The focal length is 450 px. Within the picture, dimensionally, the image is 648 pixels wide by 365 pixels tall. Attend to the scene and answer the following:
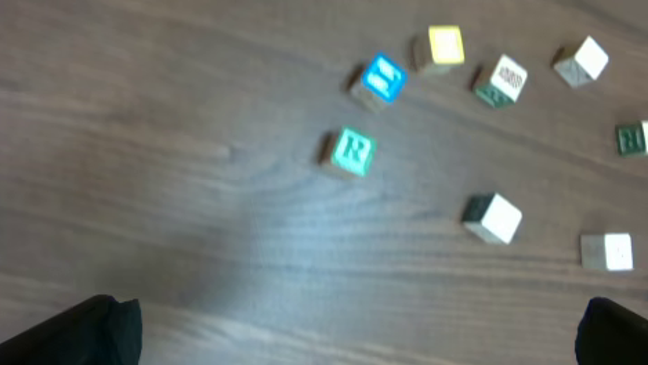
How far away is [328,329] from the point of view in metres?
0.352

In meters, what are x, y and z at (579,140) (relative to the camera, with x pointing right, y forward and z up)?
(0.255, 0.435, 0.042)

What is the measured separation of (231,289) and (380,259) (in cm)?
12.0

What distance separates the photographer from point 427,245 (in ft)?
1.251

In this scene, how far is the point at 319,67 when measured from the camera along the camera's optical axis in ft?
1.217

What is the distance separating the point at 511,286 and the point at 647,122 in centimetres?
21.2

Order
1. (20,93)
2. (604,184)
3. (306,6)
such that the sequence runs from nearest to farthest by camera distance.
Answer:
(20,93), (306,6), (604,184)

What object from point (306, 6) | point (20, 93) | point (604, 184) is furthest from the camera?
point (604, 184)

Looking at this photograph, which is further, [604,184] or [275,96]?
[604,184]

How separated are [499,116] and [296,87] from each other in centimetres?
19.4

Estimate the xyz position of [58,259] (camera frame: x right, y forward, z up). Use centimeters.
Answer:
(-17.8, 30.9, -5.1)

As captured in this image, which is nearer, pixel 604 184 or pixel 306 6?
pixel 306 6

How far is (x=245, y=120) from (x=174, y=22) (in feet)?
0.303

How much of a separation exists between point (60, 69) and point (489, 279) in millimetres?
380

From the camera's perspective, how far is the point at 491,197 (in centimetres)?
37.3

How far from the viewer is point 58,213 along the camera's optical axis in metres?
0.311

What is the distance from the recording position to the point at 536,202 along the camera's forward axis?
0.415 meters

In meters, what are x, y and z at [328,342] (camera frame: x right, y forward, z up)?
(0.004, 0.351, -0.123)

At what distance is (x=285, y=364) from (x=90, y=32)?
0.284m

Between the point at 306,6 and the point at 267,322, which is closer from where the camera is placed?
the point at 267,322

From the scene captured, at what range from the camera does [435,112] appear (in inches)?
15.58

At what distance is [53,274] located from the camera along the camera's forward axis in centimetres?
30.7

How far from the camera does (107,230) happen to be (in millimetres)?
318
